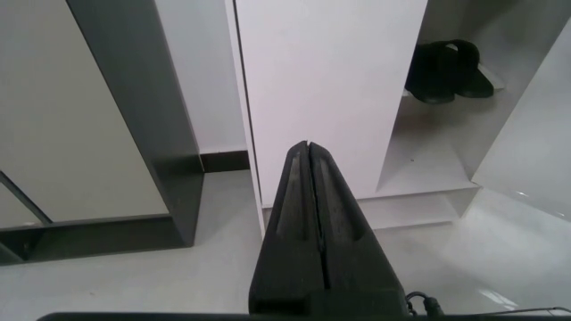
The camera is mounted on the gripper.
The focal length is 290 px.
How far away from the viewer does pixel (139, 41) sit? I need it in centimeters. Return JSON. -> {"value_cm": 53.7}
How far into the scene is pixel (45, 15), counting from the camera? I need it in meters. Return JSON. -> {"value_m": 0.363}
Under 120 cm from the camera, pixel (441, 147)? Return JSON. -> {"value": true}
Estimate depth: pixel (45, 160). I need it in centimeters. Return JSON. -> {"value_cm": 52.1}
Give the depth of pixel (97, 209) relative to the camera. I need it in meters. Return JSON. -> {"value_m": 0.621}
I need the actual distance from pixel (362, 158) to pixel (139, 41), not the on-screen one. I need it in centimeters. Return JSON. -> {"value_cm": 47.2}
